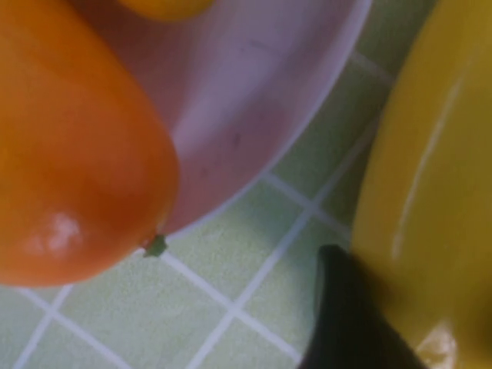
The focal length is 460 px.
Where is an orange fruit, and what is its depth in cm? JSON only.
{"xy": [70, 154], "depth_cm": 9.4}
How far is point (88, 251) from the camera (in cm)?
10.0
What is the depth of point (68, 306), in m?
0.151
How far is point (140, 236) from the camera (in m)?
0.107
